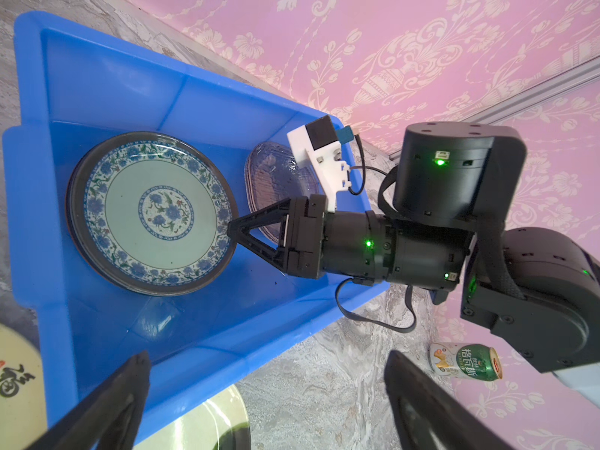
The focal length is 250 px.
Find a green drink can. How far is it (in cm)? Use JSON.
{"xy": [458, 360], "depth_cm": 52.6}
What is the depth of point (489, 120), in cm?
64.3
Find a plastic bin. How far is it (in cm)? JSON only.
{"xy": [101, 88], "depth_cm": 20.7}
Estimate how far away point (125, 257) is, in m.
0.21
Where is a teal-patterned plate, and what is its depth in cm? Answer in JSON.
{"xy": [151, 202], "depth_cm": 24.2}
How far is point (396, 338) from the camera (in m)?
0.51
